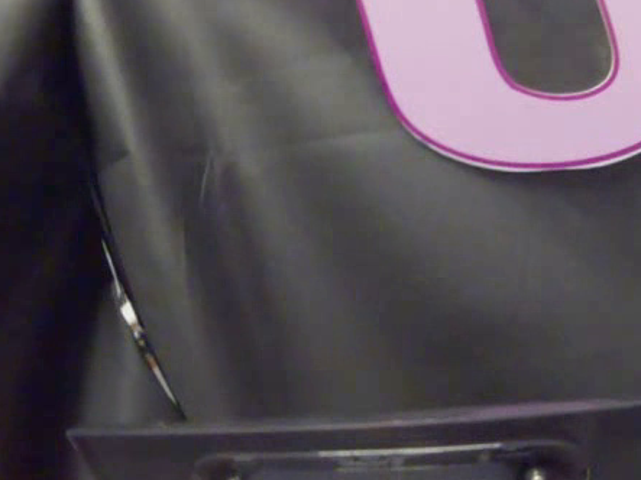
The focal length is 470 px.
What's the z-distance of the point at (168, 18) from the camera? In cm, please.
40.2 centimeters

Please compute the straight-line distance between the point at (596, 46) and the point at (481, 77). In cm, please.
10.9 centimeters

i need the depth for the point at (468, 39)
In cm, please.
35.5 centimeters

At what distance from the camera does the point at (336, 304) appear? In cm, please.
43.6 centimeters

